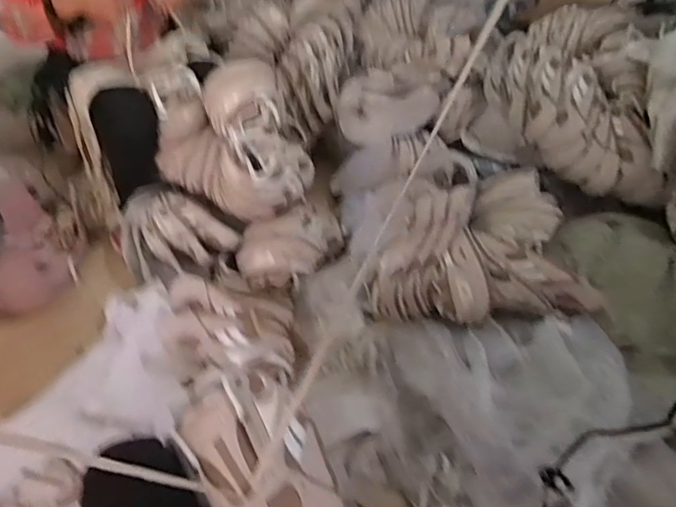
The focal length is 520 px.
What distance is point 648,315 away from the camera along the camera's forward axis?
1071 mm

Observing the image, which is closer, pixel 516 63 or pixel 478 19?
pixel 516 63

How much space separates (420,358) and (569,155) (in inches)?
25.57

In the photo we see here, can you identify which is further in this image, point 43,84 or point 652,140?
point 43,84

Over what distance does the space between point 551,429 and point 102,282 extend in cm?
99.0

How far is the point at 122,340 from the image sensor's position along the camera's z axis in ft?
3.53

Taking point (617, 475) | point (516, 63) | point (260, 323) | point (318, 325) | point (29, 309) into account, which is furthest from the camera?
point (516, 63)

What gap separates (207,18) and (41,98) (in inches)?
21.30

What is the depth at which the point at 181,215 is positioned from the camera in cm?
110.7

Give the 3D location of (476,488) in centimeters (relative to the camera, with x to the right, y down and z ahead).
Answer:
(21.6, 36.9, 86.6)

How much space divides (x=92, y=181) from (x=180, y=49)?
0.39 metres

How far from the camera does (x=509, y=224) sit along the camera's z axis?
1.07m

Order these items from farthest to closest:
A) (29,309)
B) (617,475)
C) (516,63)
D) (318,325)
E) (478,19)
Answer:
(478,19), (516,63), (29,309), (318,325), (617,475)

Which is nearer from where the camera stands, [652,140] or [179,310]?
[179,310]

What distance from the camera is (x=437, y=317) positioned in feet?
3.26

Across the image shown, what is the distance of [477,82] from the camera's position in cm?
133.7

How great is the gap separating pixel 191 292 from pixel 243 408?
476 millimetres

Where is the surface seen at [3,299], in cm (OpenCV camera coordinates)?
(-76.3, 10.5, 113.6)

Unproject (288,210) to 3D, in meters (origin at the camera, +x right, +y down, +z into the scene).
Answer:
(-0.108, -0.092, 1.098)

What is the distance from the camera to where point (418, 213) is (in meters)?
1.07

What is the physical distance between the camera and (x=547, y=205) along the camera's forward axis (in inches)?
42.30

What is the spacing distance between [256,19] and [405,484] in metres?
1.26

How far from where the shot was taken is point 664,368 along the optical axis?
980mm
